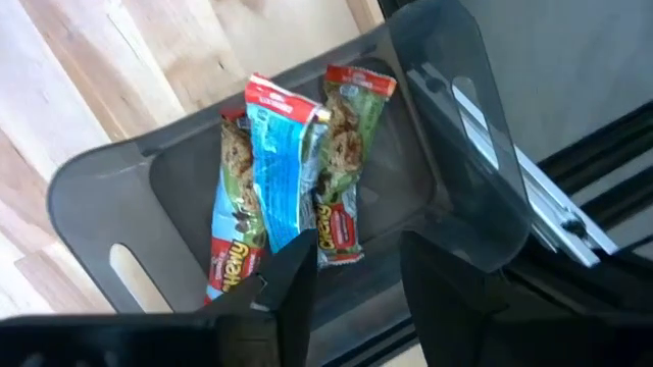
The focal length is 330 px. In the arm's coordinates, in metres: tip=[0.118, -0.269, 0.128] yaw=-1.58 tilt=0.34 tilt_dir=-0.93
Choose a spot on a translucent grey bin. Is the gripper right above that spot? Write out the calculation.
Translucent grey bin: at (123, 194)
Where the gripper would land: (310, 202)
Offset right in the image ≈ -0.096 m
Offset up in the image ≈ 0.007 m
Image right, in the arm's axes = (cos(yaw), sin(yaw)) = (cos(-1.58), sin(-1.58)) = (-0.009, -1.000)
Image up, in the arm's axes = (-sin(yaw), cos(yaw)) = (1.000, -0.009)
Move = offset right * image right + offset up * image up = -0.096 * (-0.009, -1.000) + 0.007 * (1.000, -0.009) = (0.008, 0.096) m
New position = tip + move = (0.118, -0.269) + (0.008, 0.096) = (0.126, -0.173) m
Length of the move = sqrt(0.008^2 + 0.096^2) = 0.096 m
Lined up (within 0.02 m)? 0.096 >= 0.02, so no
